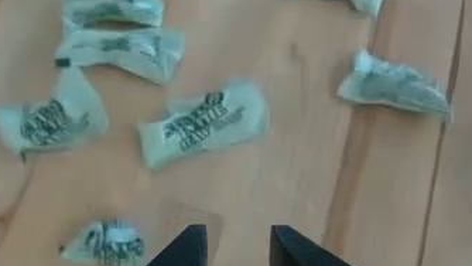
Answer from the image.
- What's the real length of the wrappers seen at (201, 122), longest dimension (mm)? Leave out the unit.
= 60
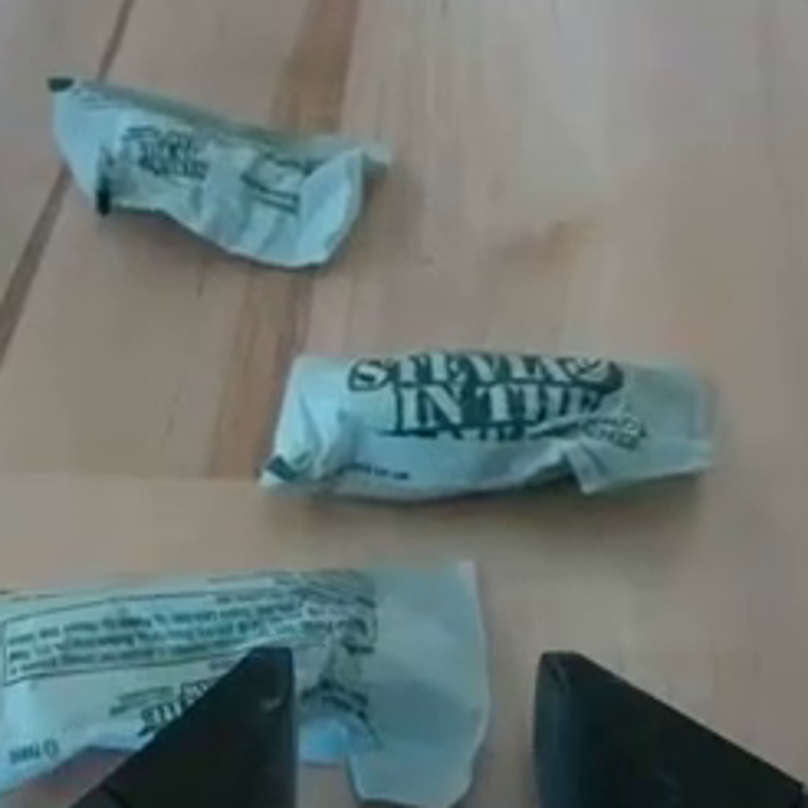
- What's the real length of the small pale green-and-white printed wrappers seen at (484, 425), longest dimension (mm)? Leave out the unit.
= 53
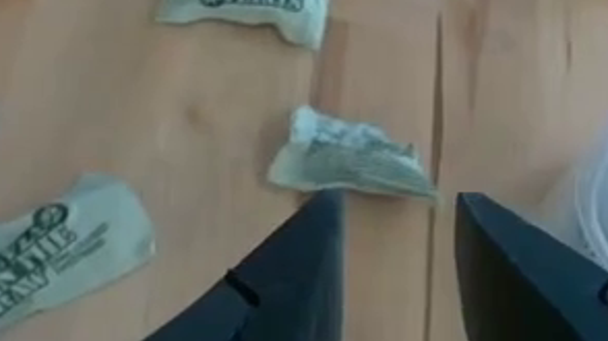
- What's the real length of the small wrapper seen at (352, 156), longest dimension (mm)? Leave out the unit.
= 46
